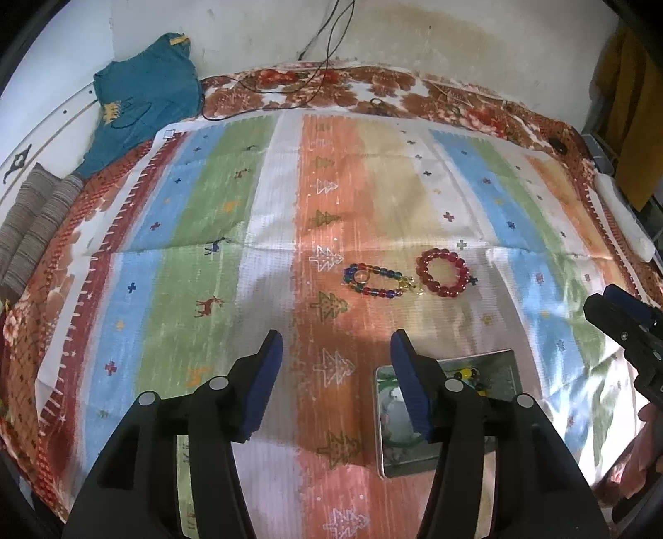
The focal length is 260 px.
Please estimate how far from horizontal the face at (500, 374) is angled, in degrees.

Approximately 88°.

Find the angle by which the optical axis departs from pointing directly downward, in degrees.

Approximately 33°.

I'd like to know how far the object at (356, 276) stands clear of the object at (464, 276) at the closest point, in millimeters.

Approximately 12 mm.

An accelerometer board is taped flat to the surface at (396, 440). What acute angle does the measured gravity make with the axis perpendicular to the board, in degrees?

Approximately 1°.

